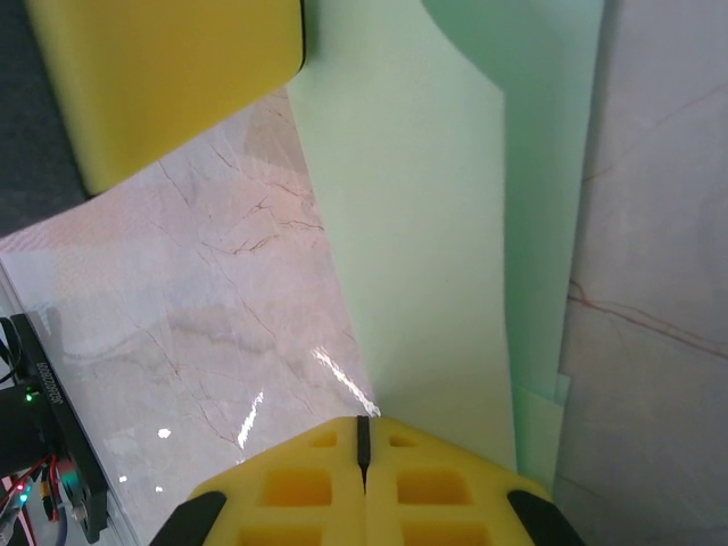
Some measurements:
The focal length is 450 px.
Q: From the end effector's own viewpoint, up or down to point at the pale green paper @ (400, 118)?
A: Up.
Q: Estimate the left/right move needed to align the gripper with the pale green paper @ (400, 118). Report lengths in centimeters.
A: Right: 0.5 centimeters.
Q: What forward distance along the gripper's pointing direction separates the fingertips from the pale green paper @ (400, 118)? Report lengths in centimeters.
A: 1.0 centimeters.
